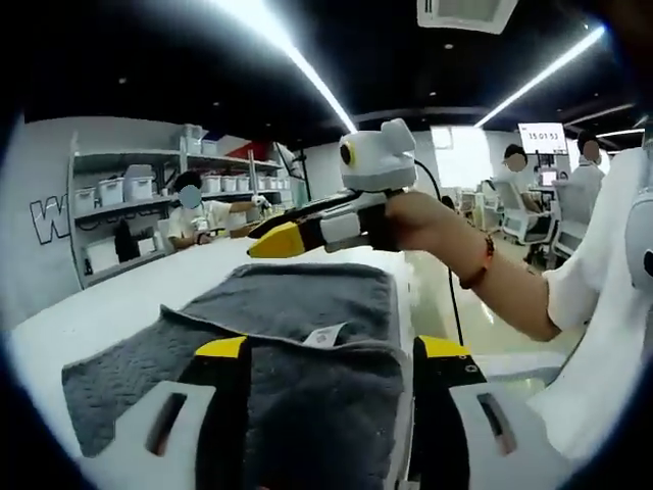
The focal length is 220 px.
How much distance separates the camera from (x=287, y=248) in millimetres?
197

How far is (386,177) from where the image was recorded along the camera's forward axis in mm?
196

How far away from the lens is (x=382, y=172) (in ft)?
0.635

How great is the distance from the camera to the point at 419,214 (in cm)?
20.2

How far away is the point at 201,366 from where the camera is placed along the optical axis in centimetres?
7.1

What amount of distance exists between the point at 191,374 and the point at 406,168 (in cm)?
22.5

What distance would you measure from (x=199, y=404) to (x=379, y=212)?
0.200 metres

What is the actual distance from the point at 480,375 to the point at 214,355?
0.123m

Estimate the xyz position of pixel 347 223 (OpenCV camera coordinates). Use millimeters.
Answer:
(16, -21, 199)

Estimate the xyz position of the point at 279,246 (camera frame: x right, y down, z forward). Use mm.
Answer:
(-48, 1, 197)

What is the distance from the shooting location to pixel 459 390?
2.42 inches

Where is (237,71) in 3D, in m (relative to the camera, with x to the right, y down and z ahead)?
(-1.081, -2.008, 1.708)

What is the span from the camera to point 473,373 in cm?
7.0

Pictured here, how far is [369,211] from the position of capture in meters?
0.201

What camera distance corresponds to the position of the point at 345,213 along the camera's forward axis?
19.9 centimetres
